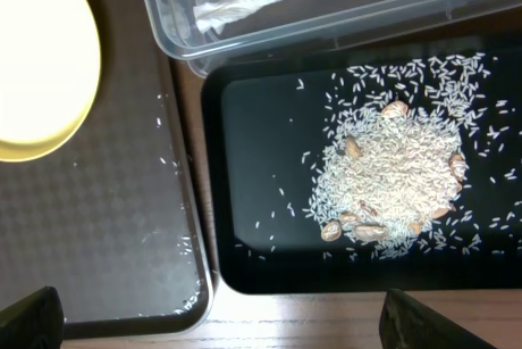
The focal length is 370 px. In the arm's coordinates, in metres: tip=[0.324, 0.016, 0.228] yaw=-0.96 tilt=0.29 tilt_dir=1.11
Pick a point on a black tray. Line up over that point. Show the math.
Black tray: at (257, 148)
Where the gripper would land: (256, 178)
Offset right in the picture ≈ 0.000 m
Offset up in the picture ≈ 0.027 m
Picture right, in the arm's axes = (cos(yaw), sin(yaw)) = (cos(-0.96), sin(-0.96)) = (0.574, -0.819)
Picture up, in the arm's axes = (-sin(yaw), cos(yaw)) = (0.819, 0.574)
Move = offset right * picture right + offset up * picture up = 0.000 * (0.574, -0.819) + 0.027 * (0.819, 0.574) = (0.022, 0.015) m
New position = tip + move = (0.324, 0.016) + (0.022, 0.015) = (0.346, 0.031) m
Distance to move = sqrt(0.022^2 + 0.015^2) = 0.027 m
Lined up before the move (within 0.02 m)? 0.027 >= 0.02, so no
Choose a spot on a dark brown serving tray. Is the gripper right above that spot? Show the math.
Dark brown serving tray: at (75, 221)
Where the gripper would land: (256, 178)
Offset right in the picture ≈ -0.176 m
Offset up in the picture ≈ -0.048 m
Picture right, in the arm's axes = (cos(yaw), sin(yaw)) = (cos(-0.96), sin(-0.96)) = (0.574, -0.819)
Picture up, in the arm's axes = (-sin(yaw), cos(yaw)) = (0.819, 0.574)
Move = offset right * picture right + offset up * picture up = -0.176 * (0.574, -0.819) + (-0.048) * (0.819, 0.574) = (-0.140, 0.117) m
New position = tip + move = (0.324, 0.016) + (-0.140, 0.117) = (0.184, 0.133) m
Distance to move = sqrt((-0.140)^2 + 0.117^2) = 0.182 m
Lined up (within 0.02 m)? 0.182 >= 0.02, so no
